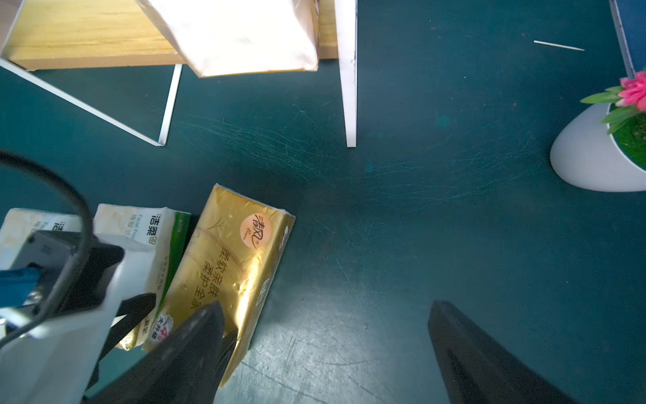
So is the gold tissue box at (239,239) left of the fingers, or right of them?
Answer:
Left.
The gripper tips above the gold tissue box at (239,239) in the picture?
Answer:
No.
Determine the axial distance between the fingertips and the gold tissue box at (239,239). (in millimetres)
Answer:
122 millimetres.
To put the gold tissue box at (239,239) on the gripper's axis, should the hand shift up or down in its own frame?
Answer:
Down.
